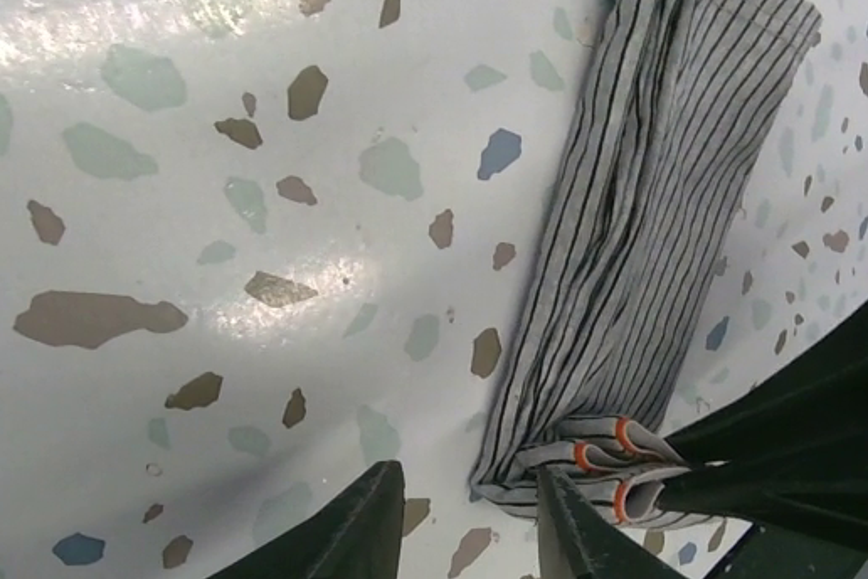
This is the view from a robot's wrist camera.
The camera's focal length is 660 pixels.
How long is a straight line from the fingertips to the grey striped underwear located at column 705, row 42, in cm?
18.0

